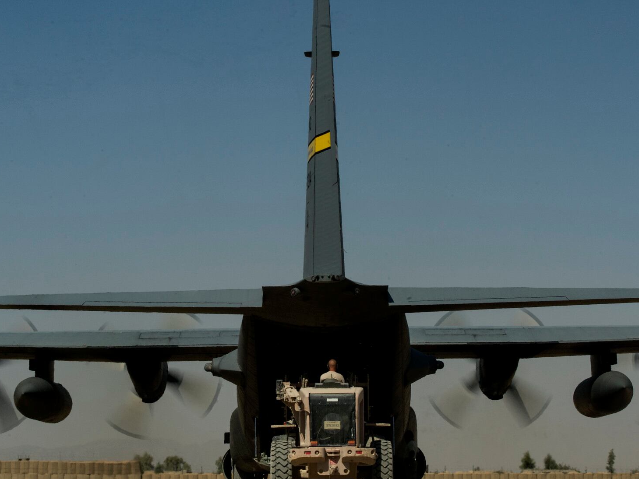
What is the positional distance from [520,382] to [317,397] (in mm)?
9811

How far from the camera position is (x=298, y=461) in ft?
46.8

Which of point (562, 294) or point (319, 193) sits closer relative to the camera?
point (562, 294)

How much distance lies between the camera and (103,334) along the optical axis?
22.2 m

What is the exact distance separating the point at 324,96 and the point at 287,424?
5.91 metres

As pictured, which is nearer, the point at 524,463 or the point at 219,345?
the point at 219,345

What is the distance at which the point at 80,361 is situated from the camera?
23.6 m

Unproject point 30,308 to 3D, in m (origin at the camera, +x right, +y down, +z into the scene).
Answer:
(-4.08, 0.97, 13.34)

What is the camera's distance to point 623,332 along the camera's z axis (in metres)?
21.0

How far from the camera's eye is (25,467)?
3808cm

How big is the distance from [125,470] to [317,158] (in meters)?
25.8

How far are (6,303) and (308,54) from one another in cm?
903

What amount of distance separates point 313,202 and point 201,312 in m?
3.04

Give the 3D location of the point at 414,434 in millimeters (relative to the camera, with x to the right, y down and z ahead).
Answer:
(2001, 4125, 19963)

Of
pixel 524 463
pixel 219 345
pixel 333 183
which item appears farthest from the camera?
pixel 524 463

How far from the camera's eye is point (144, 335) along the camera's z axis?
22.1m

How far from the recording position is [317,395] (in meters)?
14.6

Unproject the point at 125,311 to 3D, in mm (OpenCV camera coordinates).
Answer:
(-2729, 1009, 13309)

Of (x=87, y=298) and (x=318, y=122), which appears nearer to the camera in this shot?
(x=87, y=298)

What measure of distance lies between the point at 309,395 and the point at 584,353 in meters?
10.5

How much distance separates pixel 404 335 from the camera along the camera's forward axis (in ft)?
52.7

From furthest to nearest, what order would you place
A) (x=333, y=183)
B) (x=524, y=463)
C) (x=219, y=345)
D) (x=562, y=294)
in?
(x=524, y=463) > (x=219, y=345) > (x=333, y=183) > (x=562, y=294)

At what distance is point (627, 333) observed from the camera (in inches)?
823
